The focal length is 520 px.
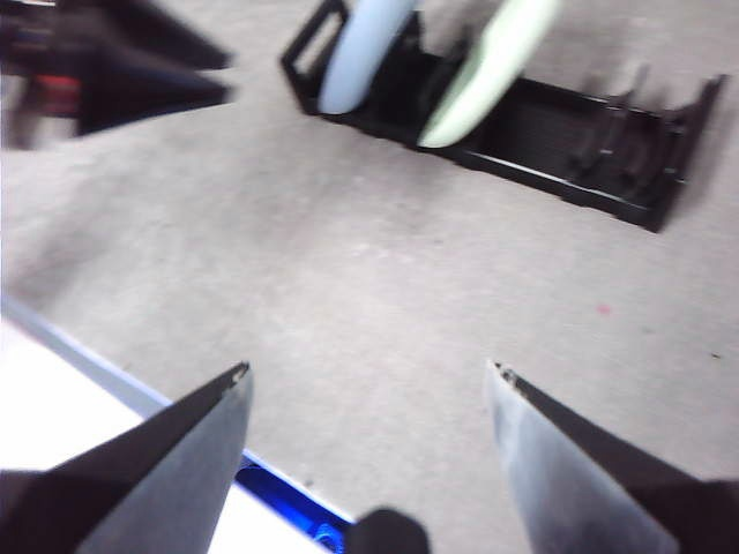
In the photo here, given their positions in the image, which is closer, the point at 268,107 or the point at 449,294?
the point at 449,294

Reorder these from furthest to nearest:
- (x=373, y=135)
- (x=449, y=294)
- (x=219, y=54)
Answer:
(x=373, y=135) > (x=449, y=294) > (x=219, y=54)

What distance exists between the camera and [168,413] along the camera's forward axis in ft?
0.321

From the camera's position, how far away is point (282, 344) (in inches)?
19.38

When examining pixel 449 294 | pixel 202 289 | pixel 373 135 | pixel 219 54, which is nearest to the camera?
pixel 219 54

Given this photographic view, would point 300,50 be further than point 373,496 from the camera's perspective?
Yes

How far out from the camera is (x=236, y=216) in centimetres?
56.3

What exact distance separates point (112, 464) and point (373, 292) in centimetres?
41.9

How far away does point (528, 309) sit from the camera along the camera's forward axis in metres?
0.462

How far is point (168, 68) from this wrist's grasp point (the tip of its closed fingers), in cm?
26.9

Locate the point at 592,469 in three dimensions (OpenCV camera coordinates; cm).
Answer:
(3.5, 3.1, 8.5)

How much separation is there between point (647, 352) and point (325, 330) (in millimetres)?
277

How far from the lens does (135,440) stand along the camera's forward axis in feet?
0.287

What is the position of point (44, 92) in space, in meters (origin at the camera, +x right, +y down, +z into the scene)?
(-0.191, -0.104, 0.298)

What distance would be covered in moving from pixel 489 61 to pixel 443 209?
16.4 cm

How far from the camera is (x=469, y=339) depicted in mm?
460

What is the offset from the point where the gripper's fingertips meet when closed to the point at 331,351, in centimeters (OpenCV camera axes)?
(-4.3, 4.5, 34.7)

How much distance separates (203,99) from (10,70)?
0.104 meters

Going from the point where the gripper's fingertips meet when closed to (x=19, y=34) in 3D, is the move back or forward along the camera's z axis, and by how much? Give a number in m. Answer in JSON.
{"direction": "forward", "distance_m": 0.150}

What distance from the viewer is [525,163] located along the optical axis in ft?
1.691

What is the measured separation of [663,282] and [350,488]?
1.040 feet

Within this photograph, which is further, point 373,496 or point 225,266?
point 225,266

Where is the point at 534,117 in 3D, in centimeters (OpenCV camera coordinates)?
(15.9, -16.3, 53.7)

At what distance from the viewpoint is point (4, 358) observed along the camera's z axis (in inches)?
21.45

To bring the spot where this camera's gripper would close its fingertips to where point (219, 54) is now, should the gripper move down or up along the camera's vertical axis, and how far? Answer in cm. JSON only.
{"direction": "up", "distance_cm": 17.9}

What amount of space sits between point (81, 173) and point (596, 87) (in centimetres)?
59.6

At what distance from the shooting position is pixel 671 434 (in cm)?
40.0
